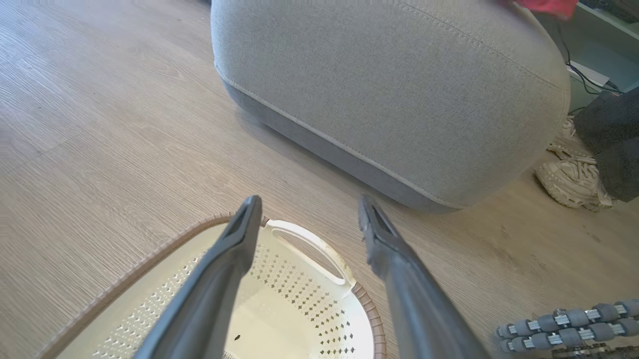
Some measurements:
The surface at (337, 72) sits 14.0 inches from the camera.
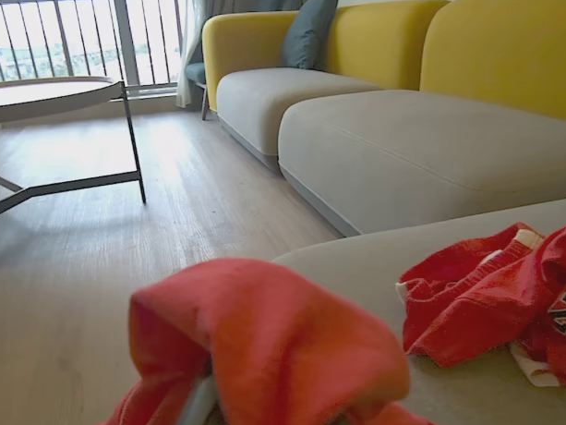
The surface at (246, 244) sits 54.0 inches from the camera.
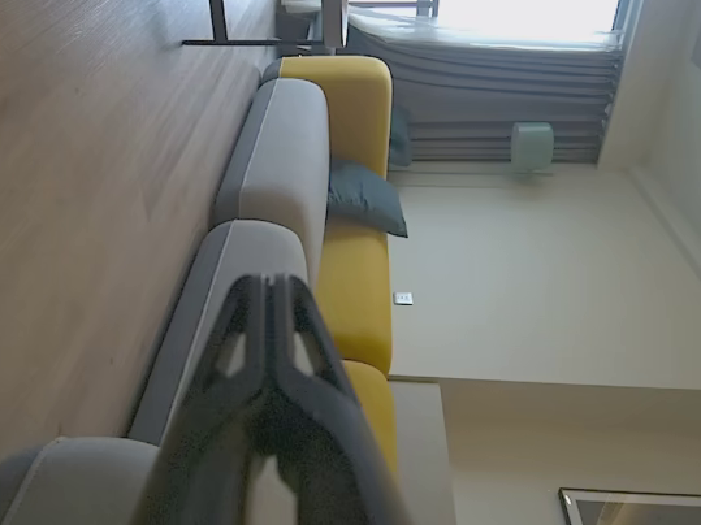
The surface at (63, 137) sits 40.4 inches from the camera.
